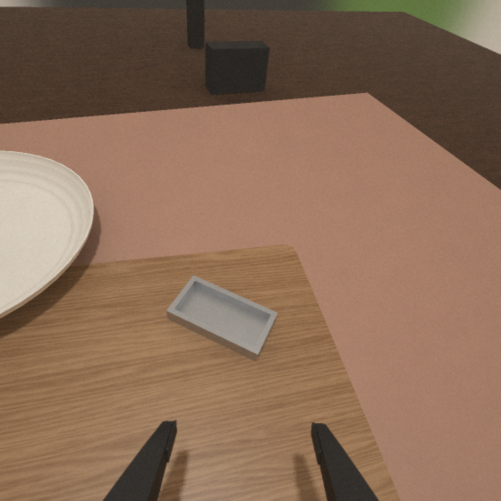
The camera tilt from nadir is 43°.
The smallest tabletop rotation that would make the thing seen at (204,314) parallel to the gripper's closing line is 24°.
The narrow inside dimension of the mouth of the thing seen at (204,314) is 3.2 centimeters.
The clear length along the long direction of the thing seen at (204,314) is 7.0 centimeters.
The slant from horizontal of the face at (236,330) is 0°.
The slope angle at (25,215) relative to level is 0°.
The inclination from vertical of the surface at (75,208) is 59°.
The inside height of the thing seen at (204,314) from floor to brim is 0.8 centimeters.
